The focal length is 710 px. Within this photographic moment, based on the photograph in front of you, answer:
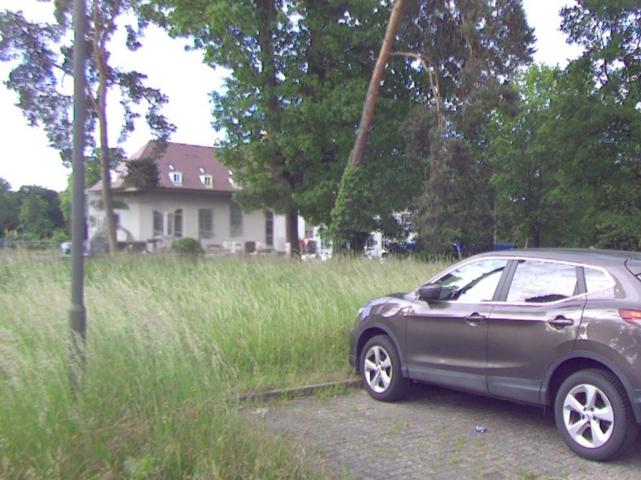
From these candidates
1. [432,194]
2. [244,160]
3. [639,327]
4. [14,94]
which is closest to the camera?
[639,327]

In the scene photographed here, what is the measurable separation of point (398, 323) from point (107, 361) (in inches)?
118

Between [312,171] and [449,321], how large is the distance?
2691cm

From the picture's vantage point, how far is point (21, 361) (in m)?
4.49

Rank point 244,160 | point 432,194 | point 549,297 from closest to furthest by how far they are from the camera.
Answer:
point 549,297, point 432,194, point 244,160

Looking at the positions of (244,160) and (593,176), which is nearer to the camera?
(244,160)

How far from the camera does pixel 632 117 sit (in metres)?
31.4

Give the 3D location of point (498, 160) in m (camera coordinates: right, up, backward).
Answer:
(16.16, 6.97, -62.80)

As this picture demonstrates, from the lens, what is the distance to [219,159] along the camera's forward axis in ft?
116

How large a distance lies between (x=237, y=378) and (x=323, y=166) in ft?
101

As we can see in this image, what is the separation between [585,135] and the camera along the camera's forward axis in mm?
35974

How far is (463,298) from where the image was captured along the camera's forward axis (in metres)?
6.49

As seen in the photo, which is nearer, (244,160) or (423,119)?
(423,119)

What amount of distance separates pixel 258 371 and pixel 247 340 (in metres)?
0.76

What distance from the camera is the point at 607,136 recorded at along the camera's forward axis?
3673 cm

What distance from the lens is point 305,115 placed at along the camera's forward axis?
3085 centimetres

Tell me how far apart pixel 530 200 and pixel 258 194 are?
33278 mm

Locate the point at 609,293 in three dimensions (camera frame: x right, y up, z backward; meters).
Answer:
(2.23, -0.40, -5.22)

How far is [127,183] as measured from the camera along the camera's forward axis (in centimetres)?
4445

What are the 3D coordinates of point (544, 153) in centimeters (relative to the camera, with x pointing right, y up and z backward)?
(1958, 739, -6050)

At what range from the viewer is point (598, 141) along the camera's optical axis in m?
37.3

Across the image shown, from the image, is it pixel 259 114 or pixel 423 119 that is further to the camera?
pixel 259 114

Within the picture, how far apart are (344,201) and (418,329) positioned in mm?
23881
